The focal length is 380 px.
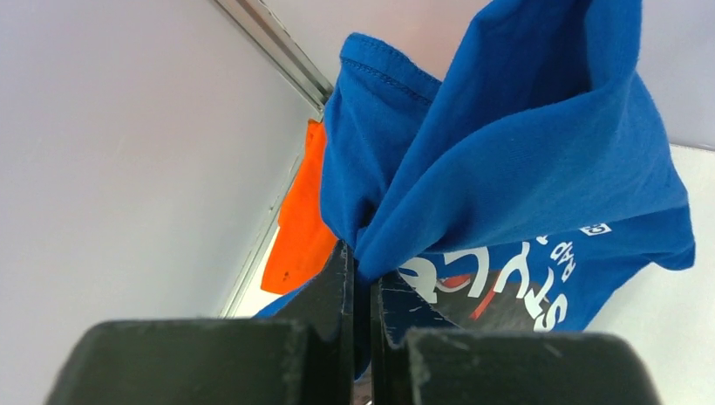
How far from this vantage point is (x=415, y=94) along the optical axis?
0.121m

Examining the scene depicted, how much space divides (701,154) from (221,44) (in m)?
0.459

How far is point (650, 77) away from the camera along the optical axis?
258 mm

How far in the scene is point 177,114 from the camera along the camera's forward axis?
393 millimetres

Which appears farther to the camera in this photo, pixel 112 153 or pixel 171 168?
pixel 171 168

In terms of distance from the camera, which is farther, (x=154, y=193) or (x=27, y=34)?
(x=154, y=193)

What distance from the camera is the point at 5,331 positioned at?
33.2 cm

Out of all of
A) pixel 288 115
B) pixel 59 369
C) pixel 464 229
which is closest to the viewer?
pixel 464 229

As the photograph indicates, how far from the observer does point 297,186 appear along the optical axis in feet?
1.307

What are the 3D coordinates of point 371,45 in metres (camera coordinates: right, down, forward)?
(0.004, -0.049, 0.119)

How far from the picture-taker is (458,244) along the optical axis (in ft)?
0.389

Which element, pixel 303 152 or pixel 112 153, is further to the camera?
pixel 303 152

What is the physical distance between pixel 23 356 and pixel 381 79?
43.2cm

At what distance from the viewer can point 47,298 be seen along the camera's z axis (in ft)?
1.149

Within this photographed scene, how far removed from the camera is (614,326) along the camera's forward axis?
0.289 metres

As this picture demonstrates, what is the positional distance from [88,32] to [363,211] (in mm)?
328

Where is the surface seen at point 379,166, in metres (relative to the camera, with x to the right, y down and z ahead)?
(0.007, -0.011, 0.119)

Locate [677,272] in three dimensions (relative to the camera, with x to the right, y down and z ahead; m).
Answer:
(0.246, 0.054, 0.281)

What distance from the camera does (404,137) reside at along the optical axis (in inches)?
4.83

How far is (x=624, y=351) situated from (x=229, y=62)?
0.457 metres

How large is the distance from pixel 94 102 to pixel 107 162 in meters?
0.056

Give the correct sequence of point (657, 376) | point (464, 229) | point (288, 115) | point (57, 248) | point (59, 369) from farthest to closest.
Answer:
point (288, 115) > point (59, 369) > point (57, 248) > point (657, 376) > point (464, 229)

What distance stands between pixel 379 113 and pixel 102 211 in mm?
353
